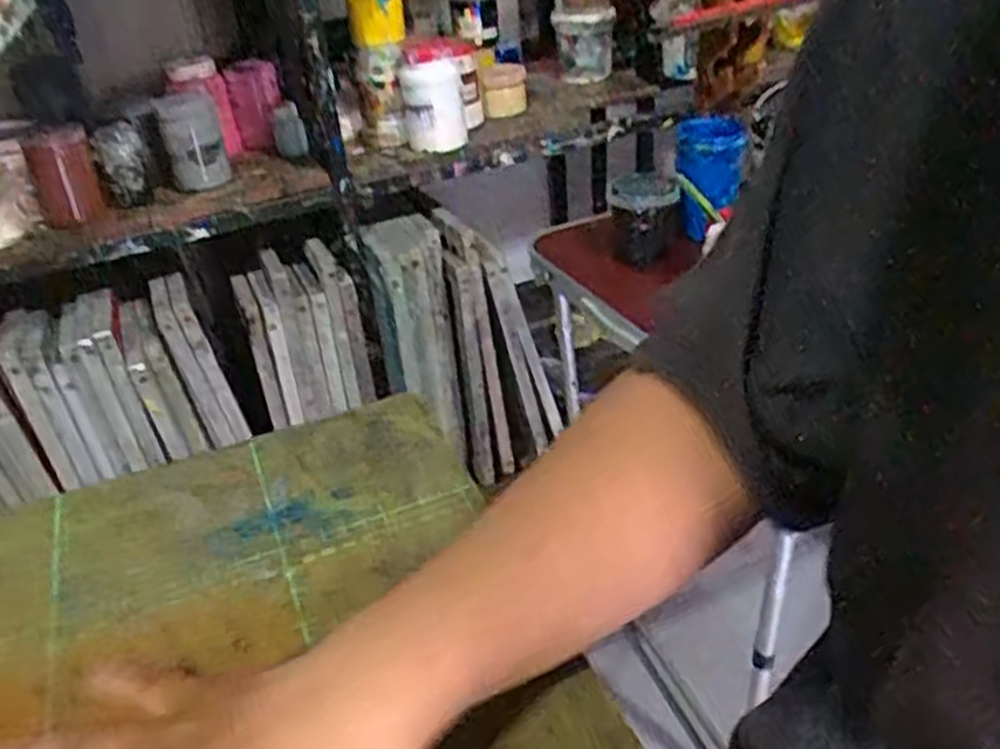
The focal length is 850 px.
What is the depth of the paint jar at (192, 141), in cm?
134.6
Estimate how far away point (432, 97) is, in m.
1.353
